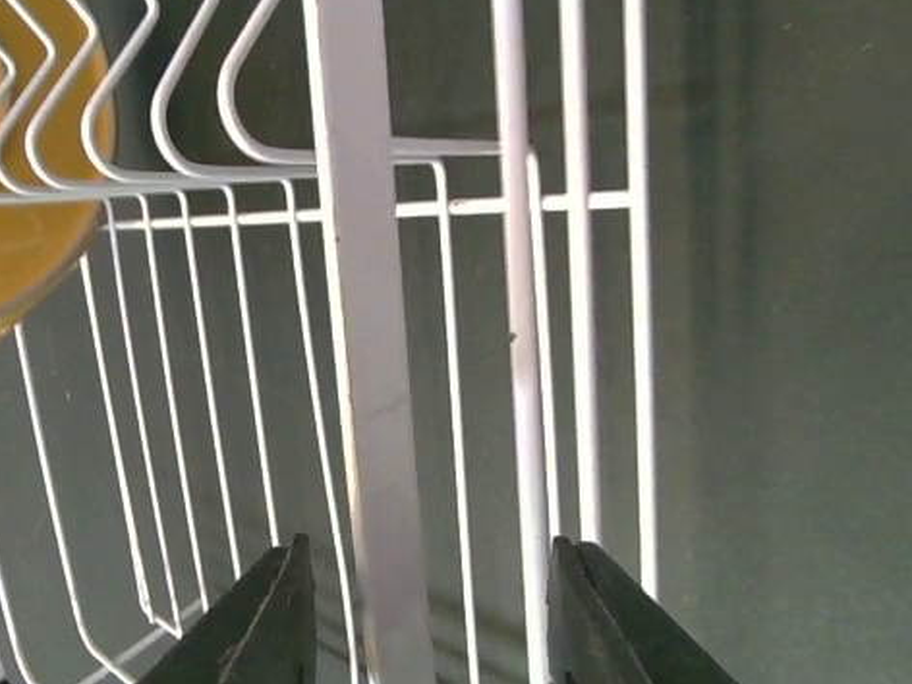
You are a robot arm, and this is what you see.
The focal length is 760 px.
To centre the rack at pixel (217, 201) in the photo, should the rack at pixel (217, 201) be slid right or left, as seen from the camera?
right

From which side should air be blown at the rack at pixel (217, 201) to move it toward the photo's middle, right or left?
left

